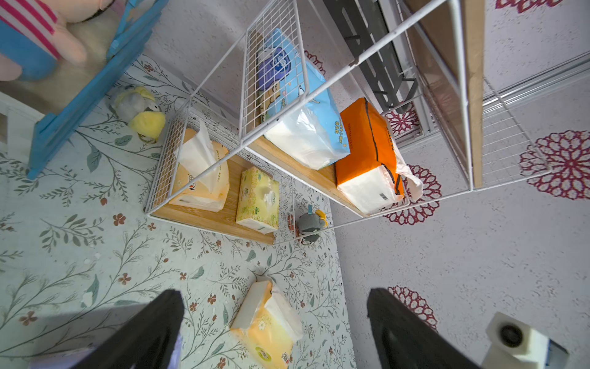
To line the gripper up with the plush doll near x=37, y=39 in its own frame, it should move 9.5 inches to the left and 4.6 inches up.
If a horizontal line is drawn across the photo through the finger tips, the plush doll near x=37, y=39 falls above it.
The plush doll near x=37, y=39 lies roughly 12.7 inches from the fingertips.
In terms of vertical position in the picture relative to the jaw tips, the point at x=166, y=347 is further down.
